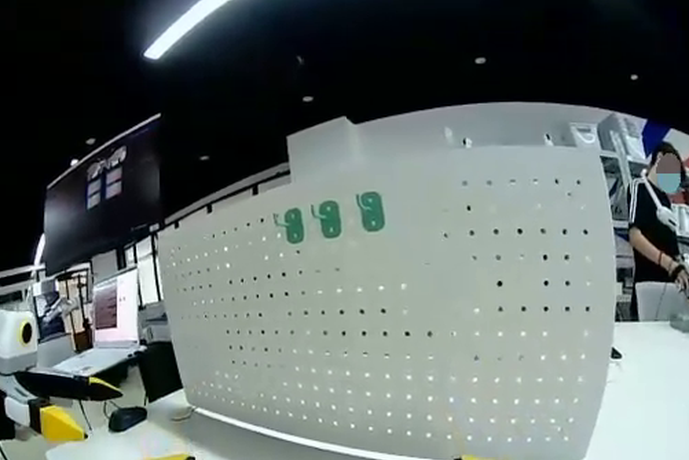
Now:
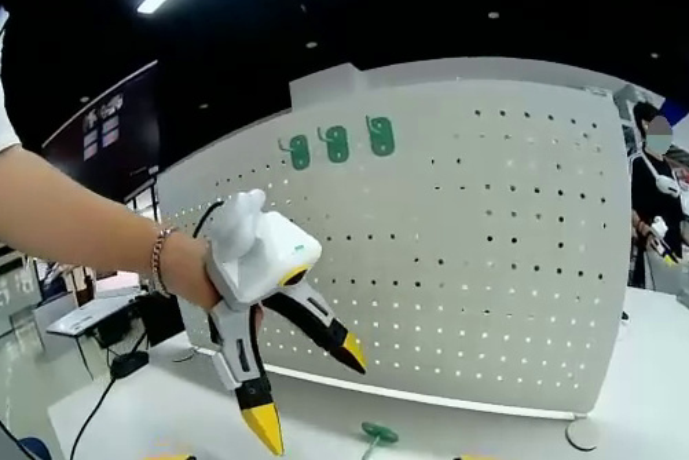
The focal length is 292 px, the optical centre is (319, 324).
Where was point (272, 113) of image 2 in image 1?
[270, 169]
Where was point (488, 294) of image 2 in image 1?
[477, 364]
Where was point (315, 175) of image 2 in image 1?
[309, 250]
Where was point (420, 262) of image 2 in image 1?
[410, 335]
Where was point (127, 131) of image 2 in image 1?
[129, 184]
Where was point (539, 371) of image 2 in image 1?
[528, 429]
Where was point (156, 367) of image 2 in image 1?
[154, 423]
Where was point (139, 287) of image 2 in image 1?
[138, 342]
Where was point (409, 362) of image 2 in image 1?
[401, 428]
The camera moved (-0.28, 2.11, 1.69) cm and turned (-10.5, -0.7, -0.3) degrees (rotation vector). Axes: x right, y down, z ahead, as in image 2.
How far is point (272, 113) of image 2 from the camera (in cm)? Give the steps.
Same point in image 1: (270, 169)
Lens distortion: too large to triangulate
Depth by eye ≈ 304.6 cm
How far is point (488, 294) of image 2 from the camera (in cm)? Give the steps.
Same point in image 1: (477, 364)
Lens distortion: too large to triangulate
Depth by eye ≈ 26.3 cm
